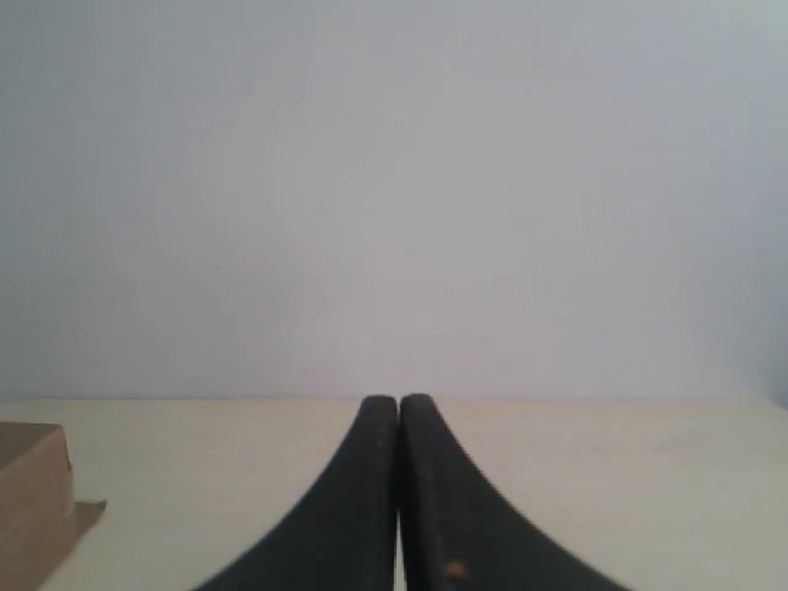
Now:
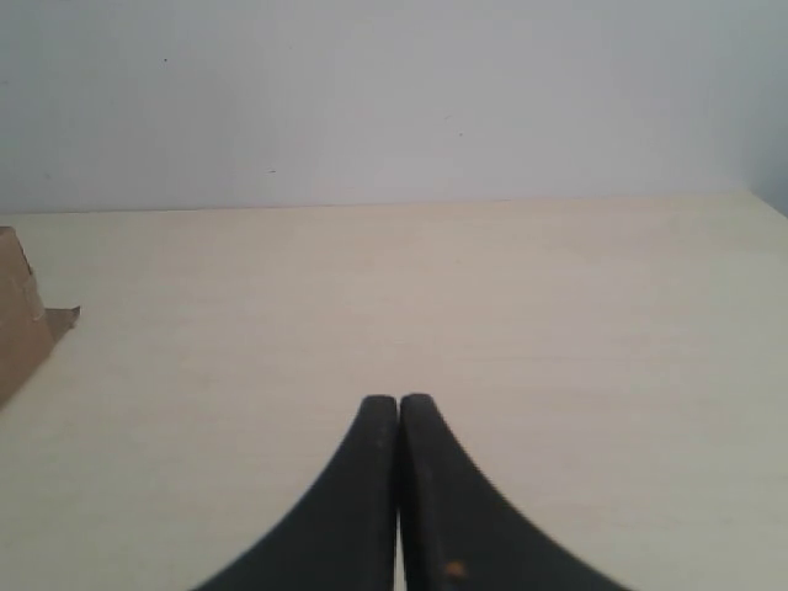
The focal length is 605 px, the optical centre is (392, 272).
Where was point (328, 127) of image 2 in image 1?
[354, 323]
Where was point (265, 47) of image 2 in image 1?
[302, 255]
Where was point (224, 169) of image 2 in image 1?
[255, 360]
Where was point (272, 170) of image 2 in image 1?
[300, 362]
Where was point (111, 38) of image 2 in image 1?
[168, 246]
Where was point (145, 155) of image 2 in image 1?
[184, 347]
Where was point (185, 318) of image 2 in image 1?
[206, 515]
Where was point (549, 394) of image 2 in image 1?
out of view
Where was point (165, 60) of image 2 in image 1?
[213, 265]
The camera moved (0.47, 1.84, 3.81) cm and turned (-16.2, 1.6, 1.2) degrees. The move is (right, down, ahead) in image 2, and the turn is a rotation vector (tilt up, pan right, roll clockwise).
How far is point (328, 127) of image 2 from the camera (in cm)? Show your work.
Same point in image 1: (354, 323)
Lens distortion: small
Without the rotation = (354, 323) rotated by (16.2, -1.6, -1.2) degrees = (335, 151)
Parallax in y = 151 - 127 = 24 px
Pixels from centre = 151 - 272 = -121 px
Depth = (focal length · move down - pixels from centre · move ahead) / parallax = (605 · 1.84 - (-121) · 3.81) / 24 = (1113.2 - (-461.01)) / 24 = 1574.21 / 24 = 65.6 cm
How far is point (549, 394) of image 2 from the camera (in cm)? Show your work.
Same point in image 1: out of view, so can't triangulate
Depth ≈ 41.4 cm
